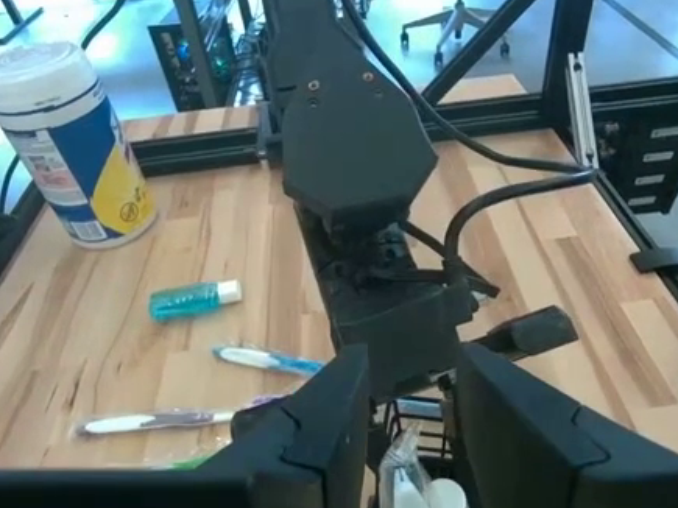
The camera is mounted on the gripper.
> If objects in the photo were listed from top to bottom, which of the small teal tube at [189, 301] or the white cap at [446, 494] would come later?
the white cap
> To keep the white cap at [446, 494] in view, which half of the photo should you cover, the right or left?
left
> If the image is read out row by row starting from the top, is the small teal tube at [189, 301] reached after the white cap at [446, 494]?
no
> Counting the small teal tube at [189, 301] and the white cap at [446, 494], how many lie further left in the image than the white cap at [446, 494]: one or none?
one
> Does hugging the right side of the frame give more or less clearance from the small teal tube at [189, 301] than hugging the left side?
more
